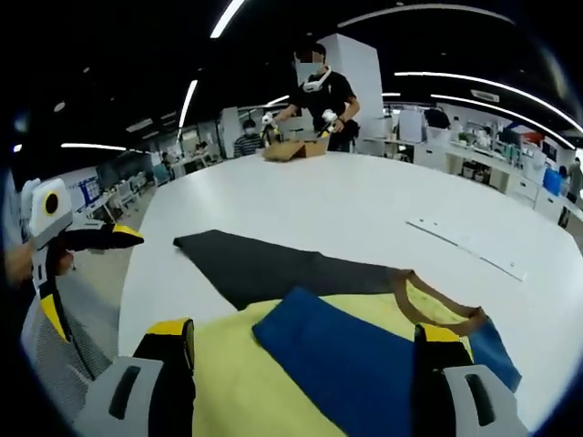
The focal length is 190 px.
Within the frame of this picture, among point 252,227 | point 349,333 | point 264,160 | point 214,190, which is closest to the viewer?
point 349,333

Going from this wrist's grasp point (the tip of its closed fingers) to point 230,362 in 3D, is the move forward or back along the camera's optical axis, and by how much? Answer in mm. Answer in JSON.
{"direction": "forward", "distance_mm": 25}

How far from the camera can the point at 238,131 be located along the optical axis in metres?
5.266

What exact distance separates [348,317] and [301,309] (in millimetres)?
52

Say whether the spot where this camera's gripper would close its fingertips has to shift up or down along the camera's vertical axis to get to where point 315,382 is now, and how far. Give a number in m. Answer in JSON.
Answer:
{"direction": "down", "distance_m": 0.076}

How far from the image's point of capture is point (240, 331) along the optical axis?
184mm

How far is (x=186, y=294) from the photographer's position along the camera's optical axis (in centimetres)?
25.6

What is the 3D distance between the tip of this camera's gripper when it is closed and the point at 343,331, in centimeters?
7.1

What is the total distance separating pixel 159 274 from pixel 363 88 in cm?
328.6

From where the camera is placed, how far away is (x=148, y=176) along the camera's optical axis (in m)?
4.553

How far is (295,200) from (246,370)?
17.14 inches

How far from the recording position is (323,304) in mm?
202

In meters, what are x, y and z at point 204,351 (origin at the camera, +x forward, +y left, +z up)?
(0.164, 0.104, -0.129)

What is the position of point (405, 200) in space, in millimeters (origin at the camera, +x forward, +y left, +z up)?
(453, -283, 89)

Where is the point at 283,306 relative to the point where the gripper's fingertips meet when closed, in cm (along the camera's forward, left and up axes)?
(8.2, 2.9, -2.7)

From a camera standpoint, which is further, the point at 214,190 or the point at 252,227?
the point at 214,190

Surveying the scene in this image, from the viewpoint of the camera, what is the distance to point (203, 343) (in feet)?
0.569

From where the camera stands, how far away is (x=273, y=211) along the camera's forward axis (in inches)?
18.76

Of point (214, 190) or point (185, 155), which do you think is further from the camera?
point (185, 155)

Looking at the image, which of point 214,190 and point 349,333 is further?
point 214,190

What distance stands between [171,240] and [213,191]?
0.371 meters

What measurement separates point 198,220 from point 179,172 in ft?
17.321

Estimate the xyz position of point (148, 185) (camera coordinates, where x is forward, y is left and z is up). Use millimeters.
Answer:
(4611, 4756, 1551)

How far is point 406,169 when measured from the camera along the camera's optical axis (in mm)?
719

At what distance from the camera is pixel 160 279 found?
294 millimetres

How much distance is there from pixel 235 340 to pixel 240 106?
652.1 cm

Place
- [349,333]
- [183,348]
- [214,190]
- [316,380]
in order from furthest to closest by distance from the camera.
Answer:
[214,190] → [349,333] → [316,380] → [183,348]
